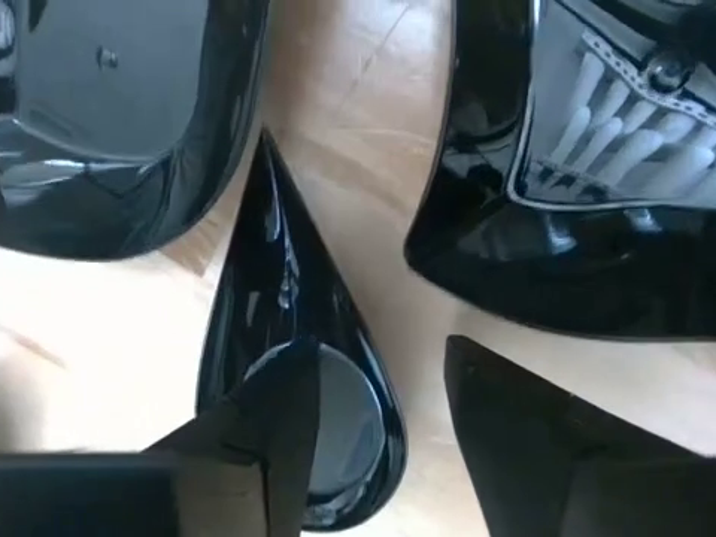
Operator: Is point (184, 393) further back in the scene than point (402, 44)?
Robot: Yes
Operator: Please report the distance between the lens and the glossy teardrop plate located at (354, 410). [cm] Answer in a sentence.
Robot: By my estimate, the glossy teardrop plate located at (354, 410) is 11.5 centimetres from the camera.
Operator: Which is at a greater distance from the camera, point (296, 497) or point (278, 93)? Answer in a sentence.
Robot: Comparing point (278, 93) and point (296, 497), the more distant object is point (278, 93).
Operator: which one is more distant point (266, 410) or point (203, 185)
Answer in a sentence.
Robot: Of the pair point (266, 410) and point (203, 185), the one farther out is point (203, 185).
